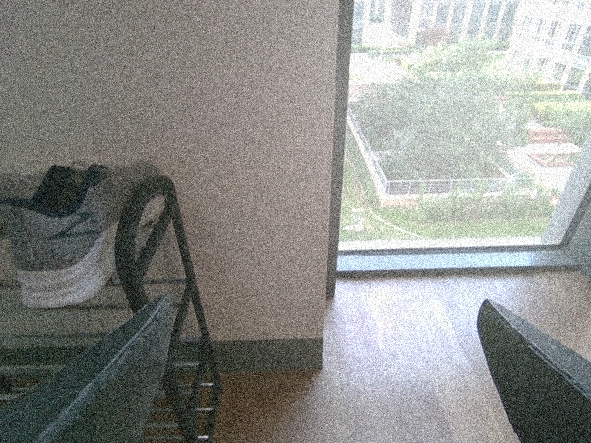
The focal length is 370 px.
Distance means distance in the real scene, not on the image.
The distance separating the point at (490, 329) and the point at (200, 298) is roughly 0.654 metres.
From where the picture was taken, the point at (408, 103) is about 0.907 metres away.
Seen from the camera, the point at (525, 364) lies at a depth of 0.081 metres.
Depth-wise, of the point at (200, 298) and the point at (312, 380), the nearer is the point at (200, 298).
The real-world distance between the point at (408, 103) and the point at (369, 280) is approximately 0.530 metres.
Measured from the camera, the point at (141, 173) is 0.510 metres away.
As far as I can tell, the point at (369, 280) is 1.145 metres from the camera.
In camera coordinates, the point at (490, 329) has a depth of 0.094 metres.
